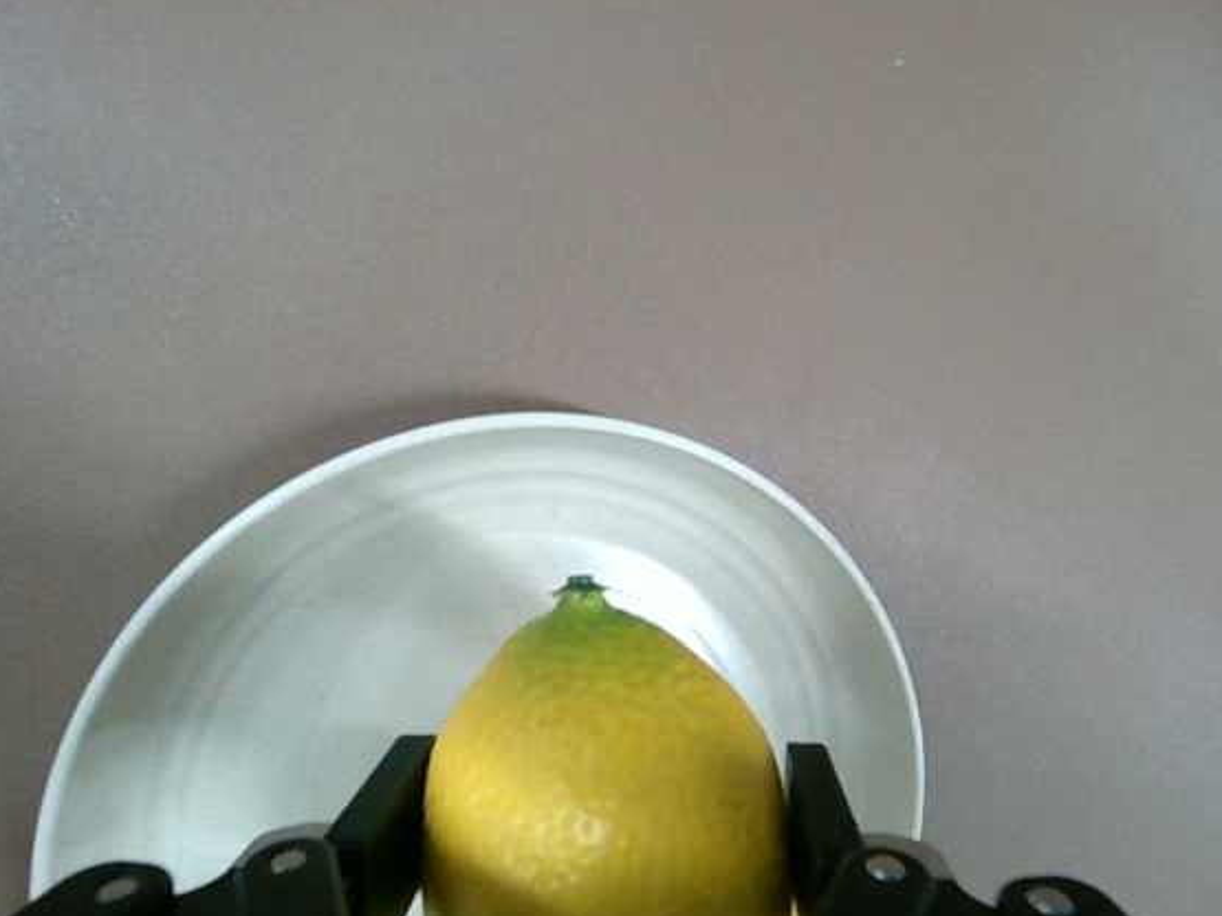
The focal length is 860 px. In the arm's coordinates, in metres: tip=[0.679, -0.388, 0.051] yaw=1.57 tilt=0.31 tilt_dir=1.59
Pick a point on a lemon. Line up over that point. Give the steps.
Lemon: at (602, 815)
Spot straight below the gripper: (611, 803)
Offset right in the picture ≈ -0.011 m
Offset up in the picture ≈ 0.018 m
Picture right, in the arm's axes = (cos(yaw), sin(yaw)) = (cos(1.57), sin(1.57)) = (0.001, 1.000)
Picture up, in the arm's axes = (-sin(yaw), cos(yaw)) = (-1.000, 0.001)
Move = offset right × picture right + offset up × picture up = -0.011 × (0.001, 1.000) + 0.018 × (-1.000, 0.001) = (-0.018, -0.011) m
Target = tip + move = (0.679, -0.388) + (-0.018, -0.011) = (0.661, -0.399) m
Length of the move = √((-0.018)² + (-0.011)²) = 0.021 m
Lined up to begin with (within 0.02 m)? 0.021 ≥ 0.02, so no
